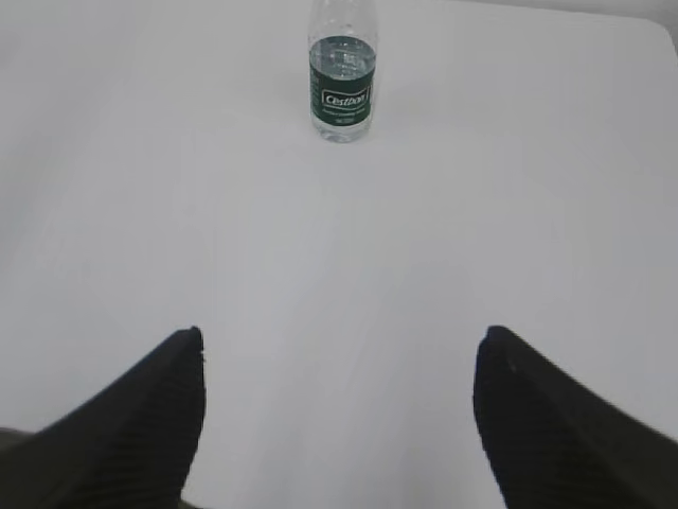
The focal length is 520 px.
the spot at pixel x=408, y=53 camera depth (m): 0.584
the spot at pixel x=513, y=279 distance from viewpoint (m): 0.422
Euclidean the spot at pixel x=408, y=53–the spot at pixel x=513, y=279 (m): 0.295
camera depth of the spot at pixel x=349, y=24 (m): 0.408
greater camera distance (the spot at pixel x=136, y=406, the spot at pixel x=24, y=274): spot at pixel x=24, y=274
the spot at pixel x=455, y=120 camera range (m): 0.526
